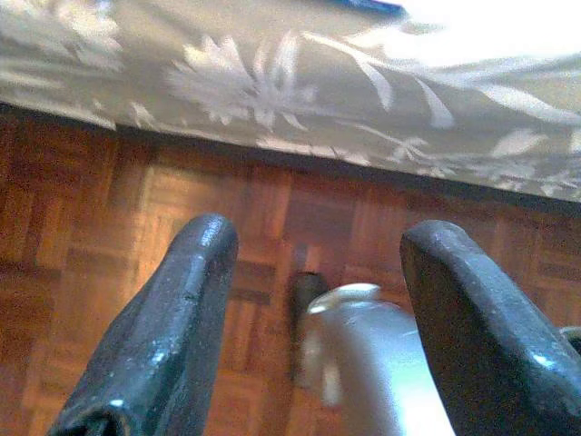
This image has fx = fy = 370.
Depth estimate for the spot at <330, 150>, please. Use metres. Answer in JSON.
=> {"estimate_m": 0.446}
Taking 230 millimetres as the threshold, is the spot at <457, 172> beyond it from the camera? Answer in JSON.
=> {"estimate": true}
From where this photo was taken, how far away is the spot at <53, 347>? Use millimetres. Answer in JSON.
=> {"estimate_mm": 687}
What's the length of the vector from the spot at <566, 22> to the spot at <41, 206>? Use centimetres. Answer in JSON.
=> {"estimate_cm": 81.4}
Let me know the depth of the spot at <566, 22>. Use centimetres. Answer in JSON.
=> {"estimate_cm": 26.7}
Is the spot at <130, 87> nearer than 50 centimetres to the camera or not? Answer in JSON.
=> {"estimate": true}
